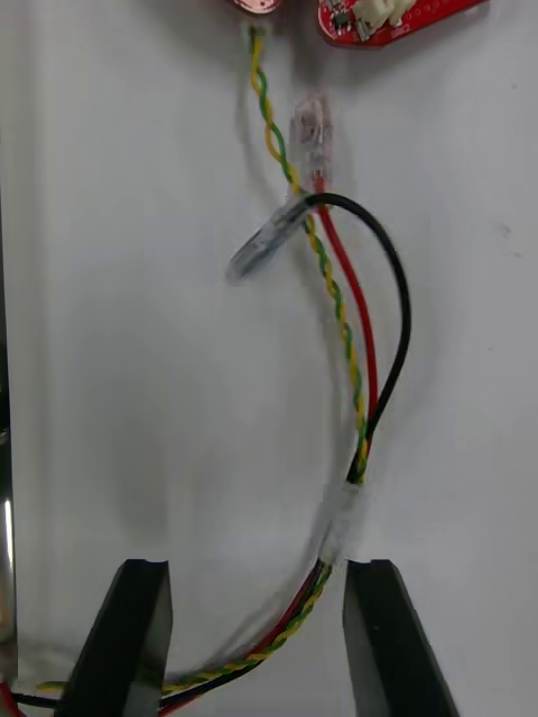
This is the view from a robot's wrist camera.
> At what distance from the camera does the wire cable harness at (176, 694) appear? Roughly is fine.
0.12 m.
